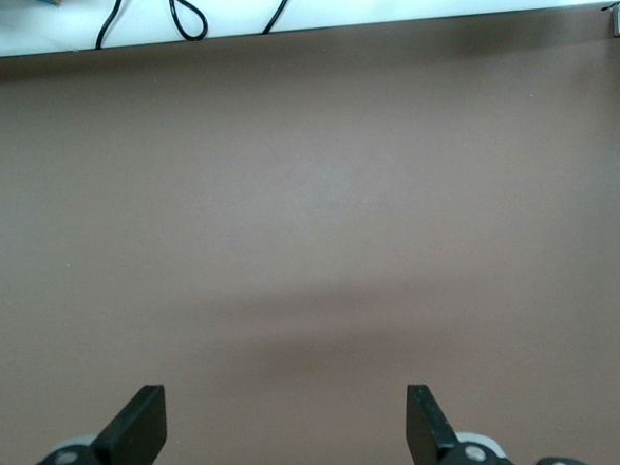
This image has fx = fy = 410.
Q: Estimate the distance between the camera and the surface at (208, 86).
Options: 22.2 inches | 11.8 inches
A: 22.2 inches
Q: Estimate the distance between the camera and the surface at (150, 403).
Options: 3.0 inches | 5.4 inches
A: 5.4 inches
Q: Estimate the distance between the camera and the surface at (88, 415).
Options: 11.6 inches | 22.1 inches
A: 22.1 inches
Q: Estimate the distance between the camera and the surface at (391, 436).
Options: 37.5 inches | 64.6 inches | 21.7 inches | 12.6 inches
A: 21.7 inches
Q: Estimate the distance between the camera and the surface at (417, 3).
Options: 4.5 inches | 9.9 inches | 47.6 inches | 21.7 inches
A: 21.7 inches
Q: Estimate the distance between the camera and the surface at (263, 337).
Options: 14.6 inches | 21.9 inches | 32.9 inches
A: 21.9 inches
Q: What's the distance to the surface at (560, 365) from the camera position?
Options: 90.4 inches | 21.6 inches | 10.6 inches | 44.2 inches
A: 21.6 inches
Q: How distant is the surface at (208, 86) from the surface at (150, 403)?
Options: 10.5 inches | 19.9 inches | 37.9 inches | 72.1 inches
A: 19.9 inches
